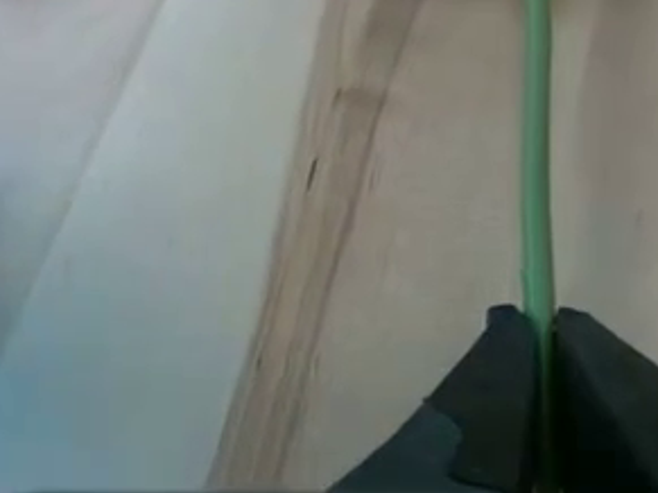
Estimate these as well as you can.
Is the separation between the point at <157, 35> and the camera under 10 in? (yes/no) Yes
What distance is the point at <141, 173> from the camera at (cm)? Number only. 14
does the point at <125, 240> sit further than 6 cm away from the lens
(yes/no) Yes
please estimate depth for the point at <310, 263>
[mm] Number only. 124
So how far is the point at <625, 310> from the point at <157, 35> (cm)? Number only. 10
